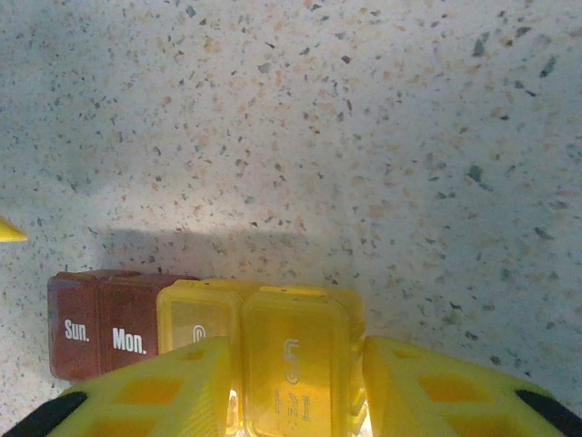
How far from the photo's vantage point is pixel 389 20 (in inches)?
3.84

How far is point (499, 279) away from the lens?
8.8cm

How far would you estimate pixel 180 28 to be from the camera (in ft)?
0.428

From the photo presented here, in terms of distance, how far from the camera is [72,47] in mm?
158

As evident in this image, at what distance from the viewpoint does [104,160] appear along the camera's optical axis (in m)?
0.151

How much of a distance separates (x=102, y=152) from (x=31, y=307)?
0.305 ft

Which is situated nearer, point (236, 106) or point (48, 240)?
point (236, 106)

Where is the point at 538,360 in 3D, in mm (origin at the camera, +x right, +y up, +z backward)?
(59, -33, -85)

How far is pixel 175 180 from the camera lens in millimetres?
134

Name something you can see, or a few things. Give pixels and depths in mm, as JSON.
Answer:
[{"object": "end yellow container", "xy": [293, 327], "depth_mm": 88}]

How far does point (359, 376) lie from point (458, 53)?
8.8 centimetres

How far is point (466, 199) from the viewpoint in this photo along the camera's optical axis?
0.091m

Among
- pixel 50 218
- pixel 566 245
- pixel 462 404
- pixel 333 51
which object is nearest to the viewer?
pixel 462 404

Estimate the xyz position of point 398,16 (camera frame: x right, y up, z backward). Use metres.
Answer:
(0.029, 0.056, -0.097)

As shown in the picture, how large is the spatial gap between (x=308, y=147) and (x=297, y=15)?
0.041m

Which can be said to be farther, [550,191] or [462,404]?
[550,191]

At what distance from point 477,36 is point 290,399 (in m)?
0.103

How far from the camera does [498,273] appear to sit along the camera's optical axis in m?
0.088
